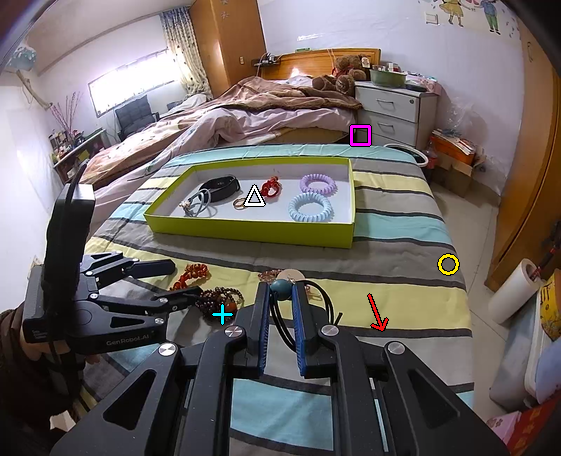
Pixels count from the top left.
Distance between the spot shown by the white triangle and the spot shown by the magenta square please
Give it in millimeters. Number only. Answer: 1143
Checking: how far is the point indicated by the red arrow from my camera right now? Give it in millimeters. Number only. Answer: 150
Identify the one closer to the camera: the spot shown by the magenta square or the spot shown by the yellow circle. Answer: spot shown by the yellow circle
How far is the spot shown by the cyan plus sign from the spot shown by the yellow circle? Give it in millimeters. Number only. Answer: 234
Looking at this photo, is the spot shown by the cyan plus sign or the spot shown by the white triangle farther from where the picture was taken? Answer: spot shown by the white triangle
